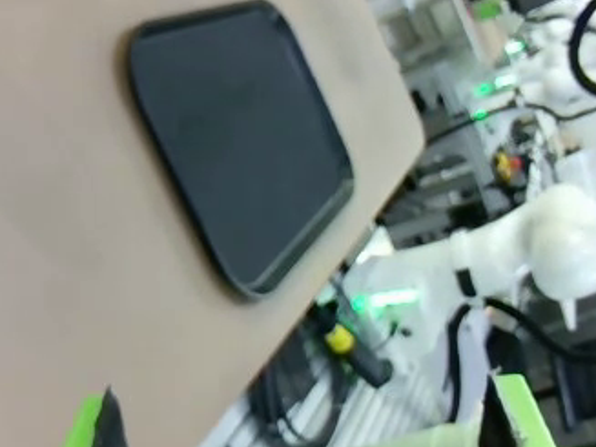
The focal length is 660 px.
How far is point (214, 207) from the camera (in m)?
0.576
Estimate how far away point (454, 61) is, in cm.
256.7
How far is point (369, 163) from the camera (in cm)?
90.5
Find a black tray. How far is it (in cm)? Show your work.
Position in the image: (230, 101)
Endpoints: (189, 15), (301, 255)
Apparent size = √((301 - 189)² + (255 - 15)²) = 265 px
Physical size ≈ 26.3 cm
Distance = focal length × physical size / apparent size = 660 × 26.3 / 265 = 65.5 cm
